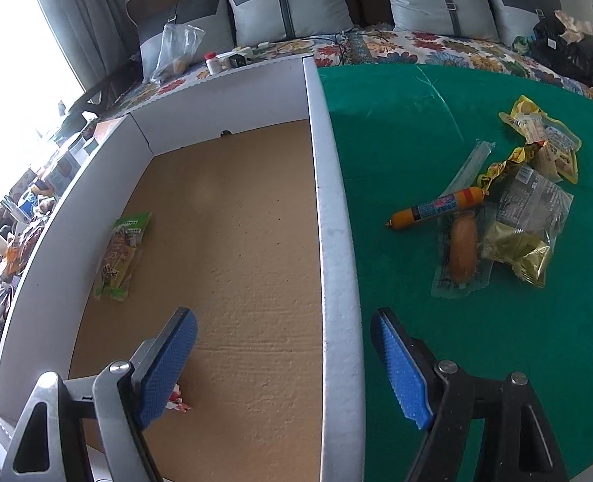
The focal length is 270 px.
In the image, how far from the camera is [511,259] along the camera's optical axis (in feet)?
0.57

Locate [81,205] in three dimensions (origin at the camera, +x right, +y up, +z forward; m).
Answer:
(-0.265, 0.044, 0.260)

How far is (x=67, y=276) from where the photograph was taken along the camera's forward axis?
23.1 centimetres

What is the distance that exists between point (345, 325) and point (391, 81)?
0.48 meters

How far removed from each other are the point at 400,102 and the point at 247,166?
0.854 ft

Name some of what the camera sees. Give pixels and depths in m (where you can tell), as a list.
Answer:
- clear bag [175, 51]
- yellow pack [547, 136]
- green cloth [412, 133]: 0.319 m
- gold bag [519, 251]
- orange sausage [438, 208]: 0.212 m
- white box [334, 245]: 0.123 m

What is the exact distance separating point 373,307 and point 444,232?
0.10 meters

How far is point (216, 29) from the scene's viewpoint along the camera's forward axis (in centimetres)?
97.8

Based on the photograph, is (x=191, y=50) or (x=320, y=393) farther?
(x=191, y=50)

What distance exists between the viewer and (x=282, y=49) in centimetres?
89.4

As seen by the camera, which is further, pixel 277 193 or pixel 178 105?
pixel 178 105

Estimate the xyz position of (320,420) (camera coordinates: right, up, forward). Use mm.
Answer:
(18, -123, 159)

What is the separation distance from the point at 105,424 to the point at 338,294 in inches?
3.72

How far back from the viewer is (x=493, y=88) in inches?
14.62

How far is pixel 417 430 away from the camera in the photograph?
0.14 meters

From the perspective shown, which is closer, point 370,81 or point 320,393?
point 320,393

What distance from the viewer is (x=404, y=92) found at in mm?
388

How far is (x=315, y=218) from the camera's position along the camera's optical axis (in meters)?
0.26
